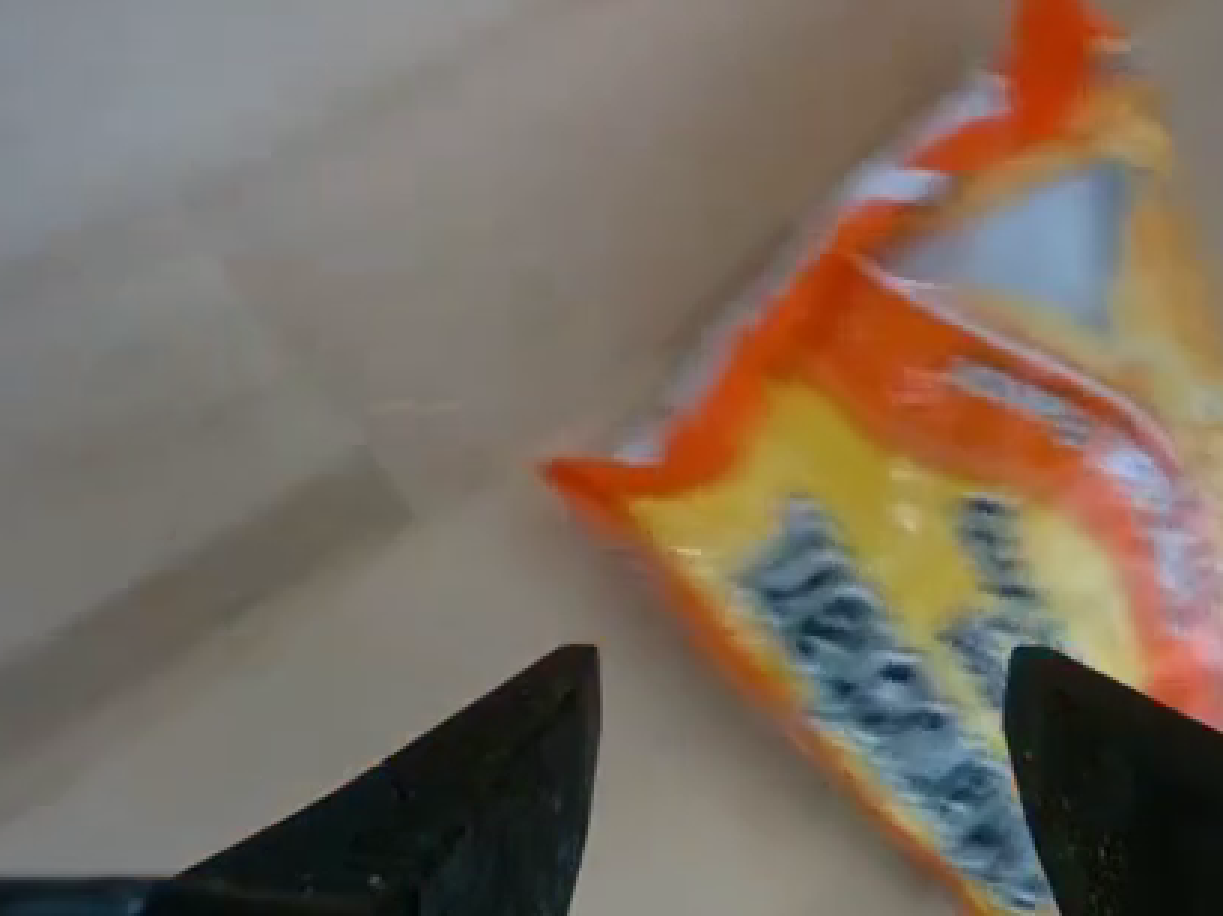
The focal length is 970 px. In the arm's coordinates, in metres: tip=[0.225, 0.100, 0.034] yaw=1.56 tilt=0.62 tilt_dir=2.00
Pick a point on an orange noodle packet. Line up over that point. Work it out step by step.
Orange noodle packet: pixel (944, 478)
Where the gripper would land: (676, 638)
Offset right in the picture ≈ 0.036 m
Offset up in the picture ≈ 0.021 m
Picture right, in the arm's axes = (cos(yaw), sin(yaw)) = (cos(1.56), sin(1.56)) = (0.011, 1.000)
Picture up, in the arm's axes = (-sin(yaw), cos(yaw)) = (-1.000, 0.011)
Move = offset right × picture right + offset up × picture up = 0.036 × (0.011, 1.000) + 0.021 × (-1.000, 0.011) = (-0.021, 0.036) m
Target = tip + move = (0.225, 0.100) + (-0.021, 0.036) = (0.204, 0.136) m
Length of the move = √((-0.021)² + 0.036²) = 0.042 m
Lined up before moving (within 0.02 m)? 0.042 ≥ 0.02, so no
